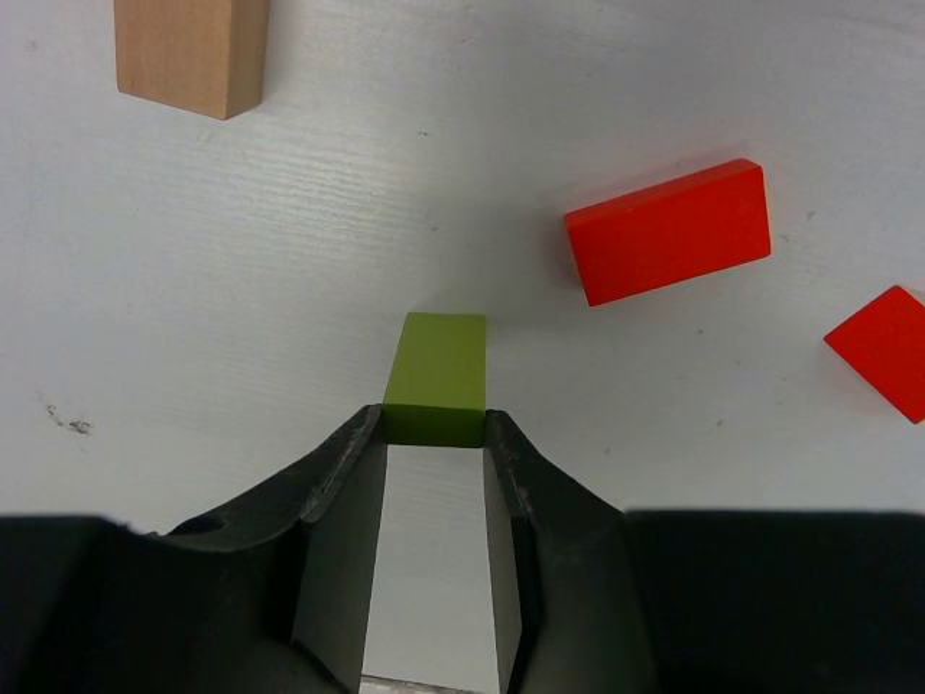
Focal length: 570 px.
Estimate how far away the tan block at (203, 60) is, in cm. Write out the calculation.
Real size ≈ 3.3 cm
Endpoints: (116, 60), (265, 60)
Size in the image = 265 − 116 = 149 px
Depth = focal length × real size / size in the image = 570 × 3.3 / 149 = 12.6 cm
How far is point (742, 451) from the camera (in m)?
0.20
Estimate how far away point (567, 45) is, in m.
0.14
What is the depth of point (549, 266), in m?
0.17
